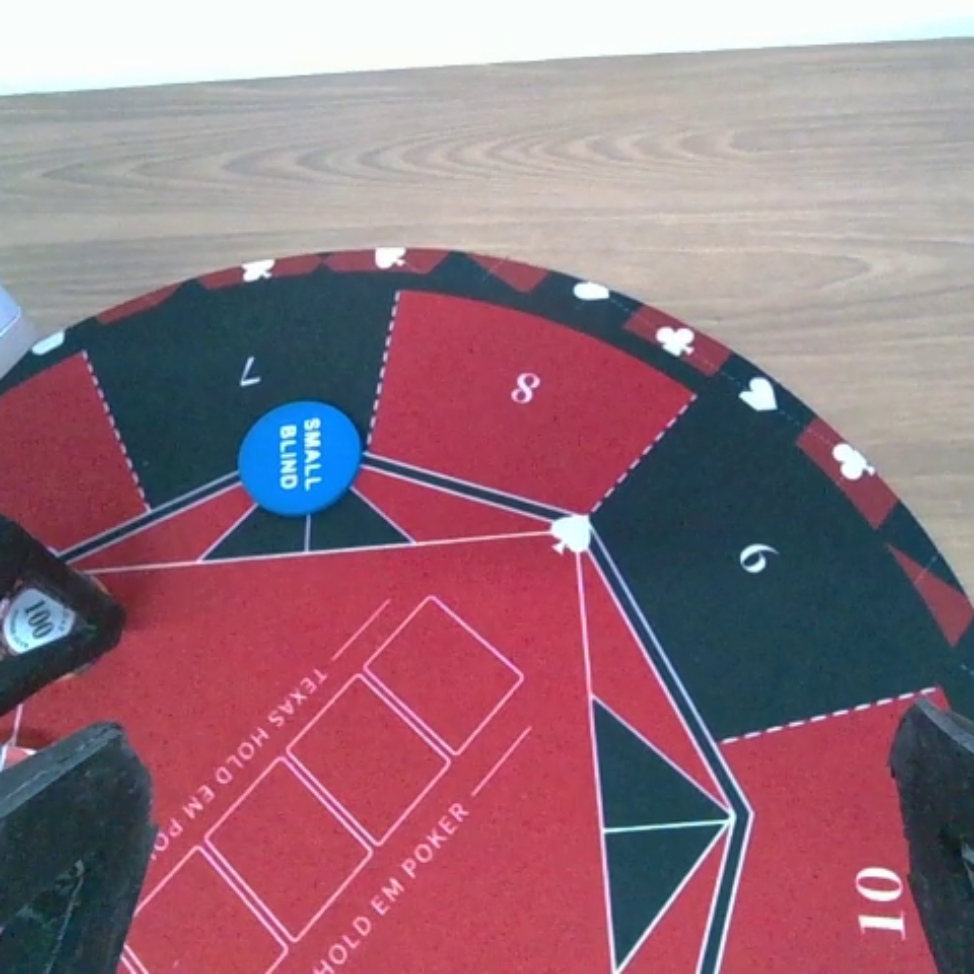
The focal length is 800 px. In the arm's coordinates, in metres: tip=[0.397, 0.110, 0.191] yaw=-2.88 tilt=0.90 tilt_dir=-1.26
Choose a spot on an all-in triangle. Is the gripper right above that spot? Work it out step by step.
All-in triangle: pixel (646, 790)
Where the gripper would land: (559, 824)
Offset right in the image ≈ 0.028 m
Offset up in the image ≈ 0.009 m
Image right, in the arm's axes = (cos(yaw), sin(yaw)) = (cos(-2.88), sin(-2.88)) = (-0.966, -0.259)
Image up, in the arm's axes = (-sin(yaw), cos(yaw)) = (0.259, -0.966)
Move = offset right · image right + offset up · image up = 0.028 · (-0.966, -0.259) + 0.009 · (0.259, -0.966) = (-0.025, -0.016) m
New position = tip + move = (0.397, 0.110) + (-0.025, -0.016) = (0.372, 0.094) m
Length of the move = √((-0.025)² + (-0.016)²) = 0.030 m
Lined up (within 0.02 m)? 0.030 ≥ 0.02, so no
